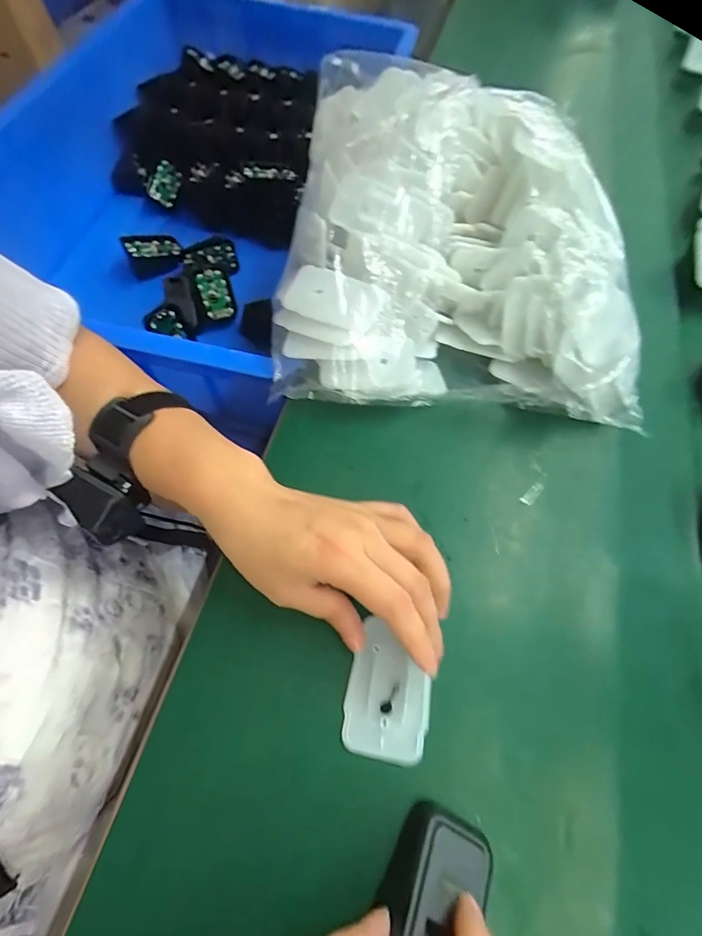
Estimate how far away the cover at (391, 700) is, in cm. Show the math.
Edge pixels: (381, 620), (351, 753)
Physical size: about 7.7 cm
Apparent size = sqrt((381 - 351)^2 + (753 - 620)^2) = 136 px
Focal length: about 420 px
Depth = focal length * physical size / apparent size = 420 * 7.7 / 136 = 23.8 cm
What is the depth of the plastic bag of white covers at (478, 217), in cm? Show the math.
Edge pixels: (426, 62), (426, 404)
Physical size: about 27.4 cm
Apparent size = 404 - 62 = 342 px
Depth = focal length * physical size / apparent size = 420 * 27.4 / 342 = 33.6 cm
